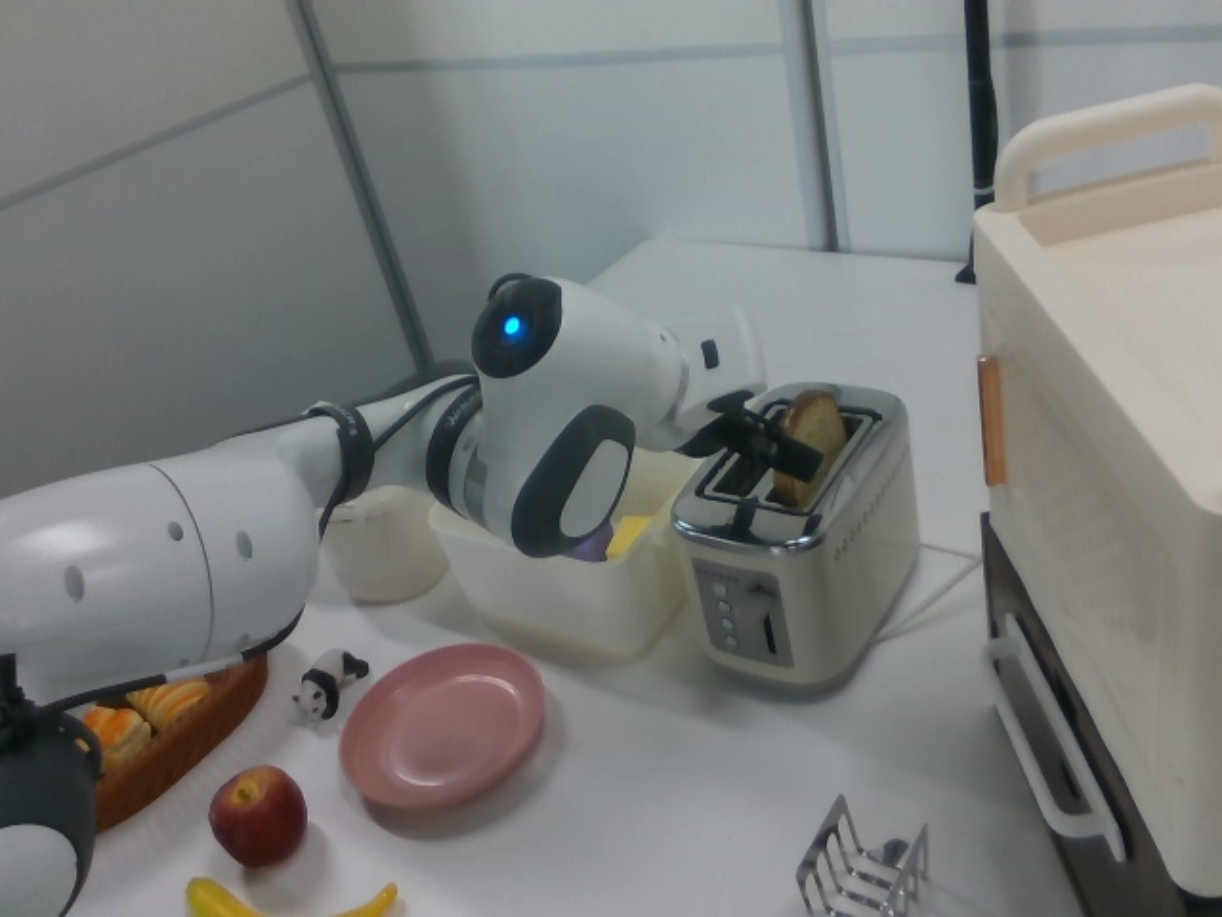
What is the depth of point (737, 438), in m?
0.889
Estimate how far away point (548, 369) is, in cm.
71.0
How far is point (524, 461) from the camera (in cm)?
73.6
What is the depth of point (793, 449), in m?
0.889
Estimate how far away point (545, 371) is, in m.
0.710
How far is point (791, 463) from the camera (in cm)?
89.4
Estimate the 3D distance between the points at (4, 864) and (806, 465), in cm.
61.7
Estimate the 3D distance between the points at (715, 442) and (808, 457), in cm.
8.8
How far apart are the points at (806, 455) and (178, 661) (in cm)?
50.9
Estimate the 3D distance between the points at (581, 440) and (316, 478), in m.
0.170
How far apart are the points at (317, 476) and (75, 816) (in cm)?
27.3
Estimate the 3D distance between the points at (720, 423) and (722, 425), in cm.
0.3
